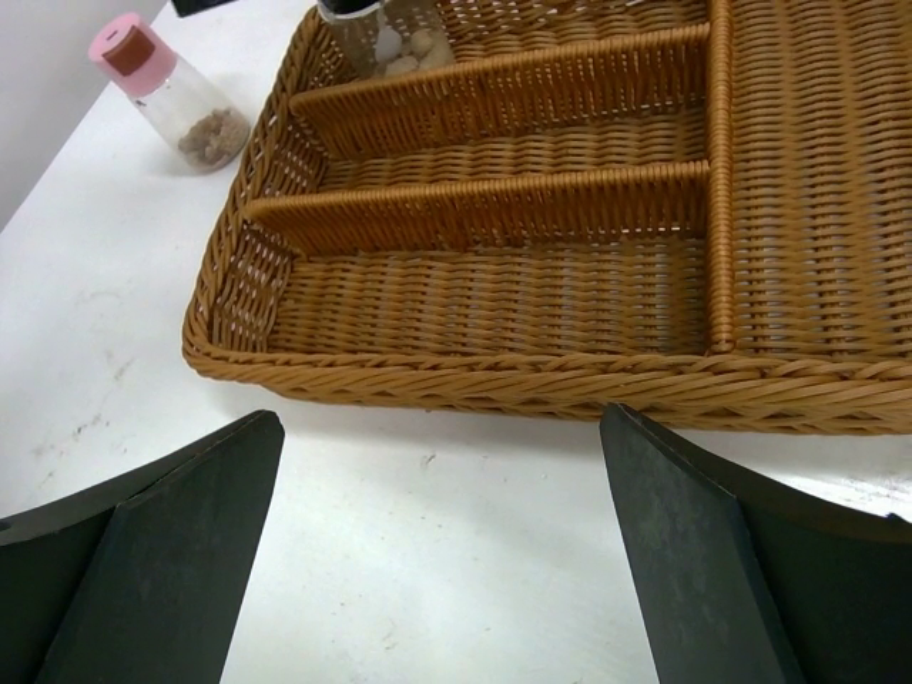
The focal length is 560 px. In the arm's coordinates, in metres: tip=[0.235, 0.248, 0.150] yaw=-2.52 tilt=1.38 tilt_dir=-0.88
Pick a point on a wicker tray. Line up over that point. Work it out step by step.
Wicker tray: at (470, 378)
Where the gripper would land: (552, 515)
Error right in the picture ≈ -0.015 m
Error up in the picture ≈ 0.044 m
Picture right, in the arm's axes = (cos(yaw), sin(yaw)) = (cos(-2.52), sin(-2.52)) = (-0.813, -0.582)
Picture up, in the arm's axes = (-sin(yaw), cos(yaw)) = (0.582, -0.813)
Move = error right * picture right + error up * picture up = -0.015 * (-0.813, -0.582) + 0.044 * (0.582, -0.813) = (0.038, -0.027) m
New position = tip + move = (0.235, 0.248) + (0.038, -0.027) = (0.273, 0.221) m
Length of the move = sqrt(0.038^2 + (-0.027)^2) = 0.047 m
Lined up already (within 0.02 m)? 0.047 >= 0.02, so no
